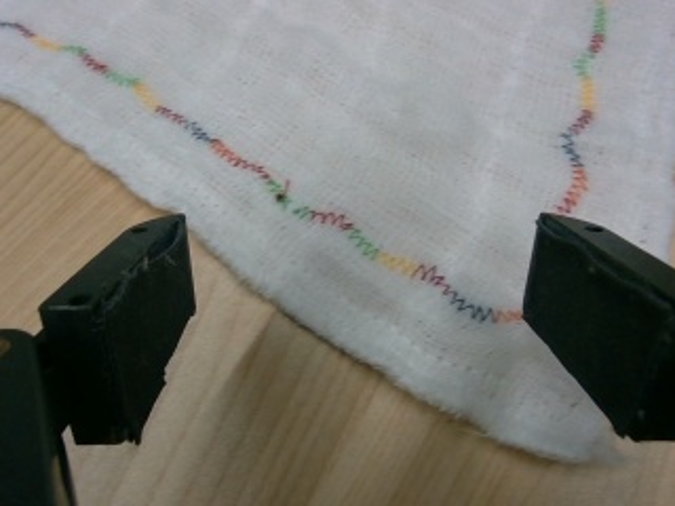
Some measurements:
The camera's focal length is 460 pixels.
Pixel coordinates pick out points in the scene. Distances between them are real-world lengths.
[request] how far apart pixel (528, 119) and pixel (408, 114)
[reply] around 3.7 centimeters
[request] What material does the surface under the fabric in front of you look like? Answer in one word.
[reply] Wood
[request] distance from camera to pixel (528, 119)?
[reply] around 14.3 centimeters
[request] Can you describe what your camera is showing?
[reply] A white cloth with multicoloured zigzag stitching near its edges lies on a light wooden surface, with two black gripper fingers at the sides of the view.
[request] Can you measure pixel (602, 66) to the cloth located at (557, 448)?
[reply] around 12.0 centimeters
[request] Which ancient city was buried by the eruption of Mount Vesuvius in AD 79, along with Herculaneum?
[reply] Pompeii
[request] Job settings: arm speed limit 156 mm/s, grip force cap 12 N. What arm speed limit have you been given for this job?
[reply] 156 mm/s
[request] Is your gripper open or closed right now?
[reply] It is open
